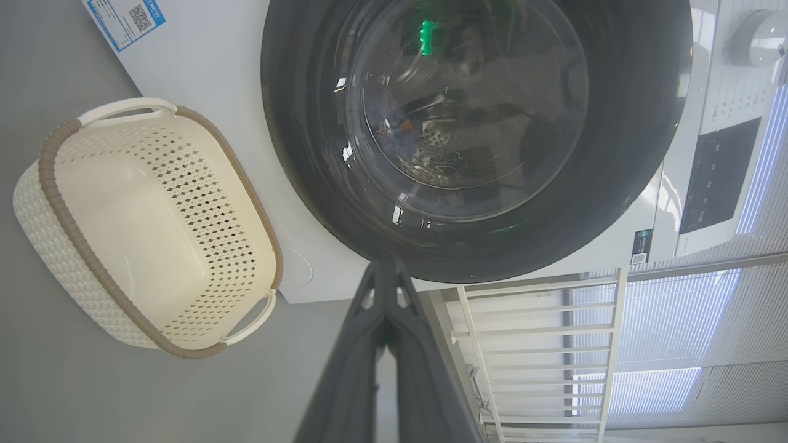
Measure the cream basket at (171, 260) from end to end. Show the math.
Actual span ≈ 28.0 cm
Opposite edges: (81, 115), (225, 346)
Span in pixels = √((225 − 81)² + (346 − 115)²) = 272 px
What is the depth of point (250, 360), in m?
0.540
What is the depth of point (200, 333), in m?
0.373
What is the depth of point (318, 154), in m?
0.393
